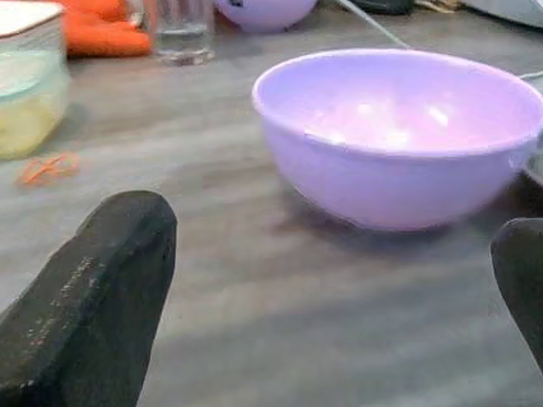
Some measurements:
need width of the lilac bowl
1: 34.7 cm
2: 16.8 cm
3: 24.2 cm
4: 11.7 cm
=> 4: 11.7 cm
